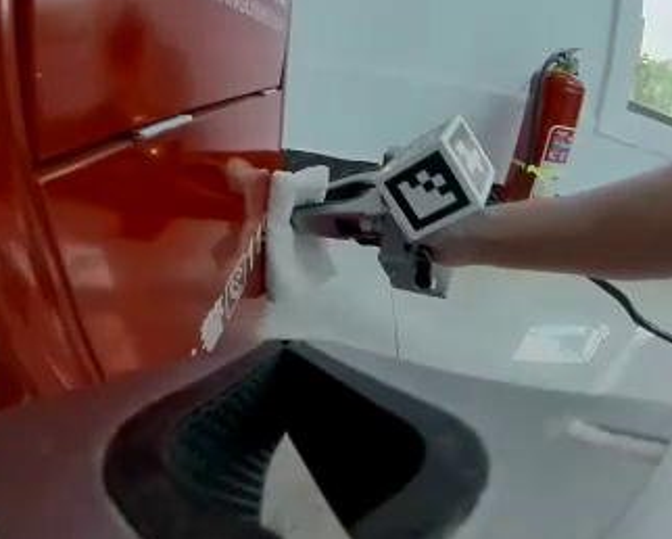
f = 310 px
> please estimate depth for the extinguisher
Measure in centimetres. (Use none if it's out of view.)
59.9
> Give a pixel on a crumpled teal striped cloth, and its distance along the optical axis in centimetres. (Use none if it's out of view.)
none
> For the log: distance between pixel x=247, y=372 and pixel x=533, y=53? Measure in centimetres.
98.1
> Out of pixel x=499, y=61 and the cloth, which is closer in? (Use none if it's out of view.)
cloth
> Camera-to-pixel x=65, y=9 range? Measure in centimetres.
4.0
